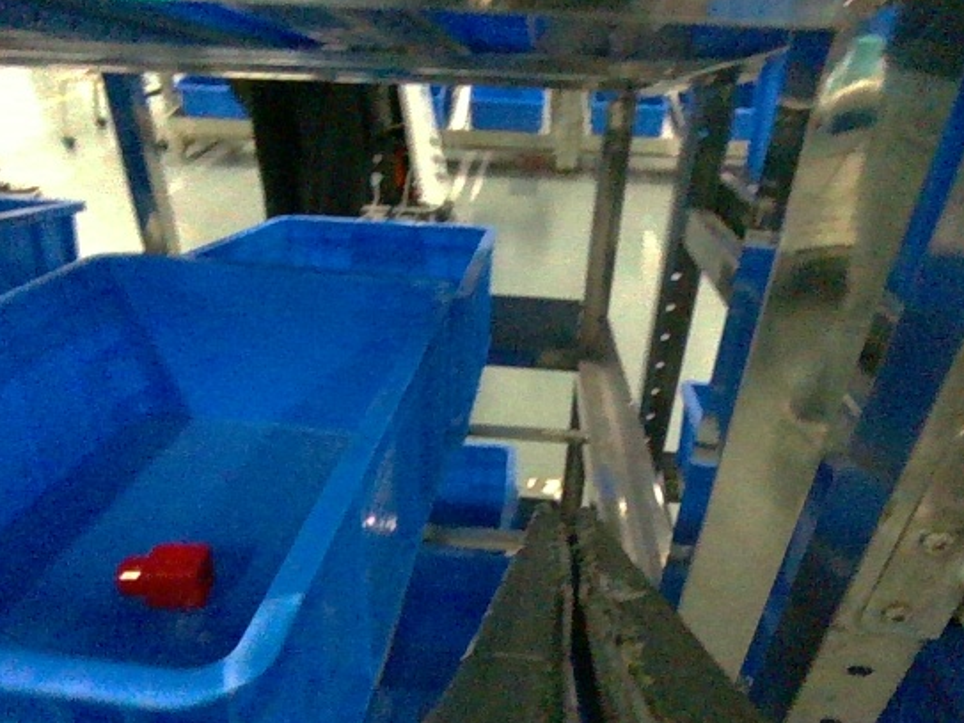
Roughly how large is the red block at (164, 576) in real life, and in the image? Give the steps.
Physical span ≈ 4.4 cm
Opposite edges: (164, 544), (164, 610)
Apparent span = 610 - 544 = 66 px
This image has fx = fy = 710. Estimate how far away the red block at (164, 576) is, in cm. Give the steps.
Distance = focal length · physical span / apparent span = 710 · 4.4 / 66 = 47.3 cm
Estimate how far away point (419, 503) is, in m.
0.53
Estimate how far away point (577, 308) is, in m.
1.06
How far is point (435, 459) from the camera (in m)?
0.59
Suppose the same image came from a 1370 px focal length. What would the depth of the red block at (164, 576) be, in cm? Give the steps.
Distance = focal length · physical span / apparent span = 1370 · 4.4 / 66 = 91.3 cm
